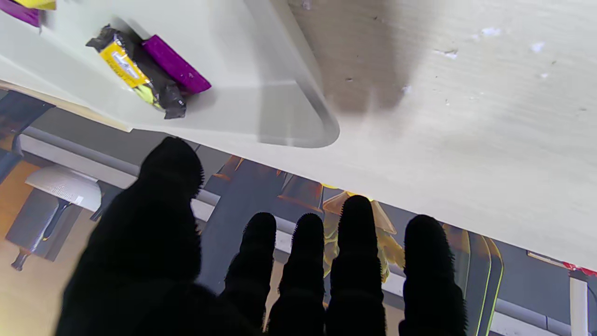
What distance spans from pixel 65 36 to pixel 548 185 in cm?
42.8

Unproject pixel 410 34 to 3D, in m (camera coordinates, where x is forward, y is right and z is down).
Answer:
(0.120, 0.058, -0.066)

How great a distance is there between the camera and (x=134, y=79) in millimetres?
192

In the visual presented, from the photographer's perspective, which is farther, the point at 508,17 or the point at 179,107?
the point at 179,107

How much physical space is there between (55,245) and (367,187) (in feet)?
1.530

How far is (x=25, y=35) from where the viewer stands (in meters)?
0.227

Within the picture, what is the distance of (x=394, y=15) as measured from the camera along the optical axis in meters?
0.114

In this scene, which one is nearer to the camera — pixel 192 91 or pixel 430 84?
pixel 430 84

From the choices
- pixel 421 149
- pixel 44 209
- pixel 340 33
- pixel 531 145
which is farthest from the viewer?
pixel 44 209

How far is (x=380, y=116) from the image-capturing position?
19.3 cm

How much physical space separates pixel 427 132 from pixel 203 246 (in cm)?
31.9

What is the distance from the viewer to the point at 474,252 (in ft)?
1.230

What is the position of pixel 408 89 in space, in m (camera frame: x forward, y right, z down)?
(0.156, 0.073, -0.052)

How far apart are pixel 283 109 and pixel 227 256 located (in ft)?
0.846

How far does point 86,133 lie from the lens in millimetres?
439

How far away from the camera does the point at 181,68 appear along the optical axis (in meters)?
0.197

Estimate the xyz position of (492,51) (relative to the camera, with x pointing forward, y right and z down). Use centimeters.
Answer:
(11.5, 9.3, -5.6)

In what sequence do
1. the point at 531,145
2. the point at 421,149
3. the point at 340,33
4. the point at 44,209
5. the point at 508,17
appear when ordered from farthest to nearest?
the point at 44,209 → the point at 421,149 → the point at 531,145 → the point at 340,33 → the point at 508,17

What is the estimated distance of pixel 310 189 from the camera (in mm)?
403

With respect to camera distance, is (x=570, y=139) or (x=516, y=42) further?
(x=570, y=139)

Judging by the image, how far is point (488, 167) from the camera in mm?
209

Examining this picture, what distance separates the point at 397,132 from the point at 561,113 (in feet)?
0.303

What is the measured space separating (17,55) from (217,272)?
315 millimetres
